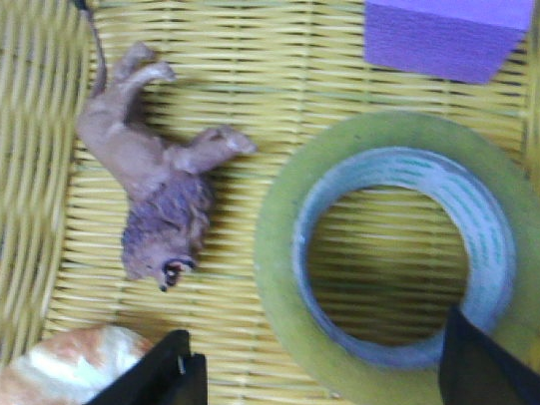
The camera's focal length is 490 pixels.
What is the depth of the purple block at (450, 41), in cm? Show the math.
Actual size ~ 6.3 cm
Opposite edges: (364, 41), (518, 41)
Size in pixels = 518 - 364 = 154 px
Depth = focal length * actual size / size in pixels = 490 * 6.3 / 154 = 20.0 cm
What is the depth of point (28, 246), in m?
0.232
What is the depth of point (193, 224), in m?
0.213
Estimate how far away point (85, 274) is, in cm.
23.8
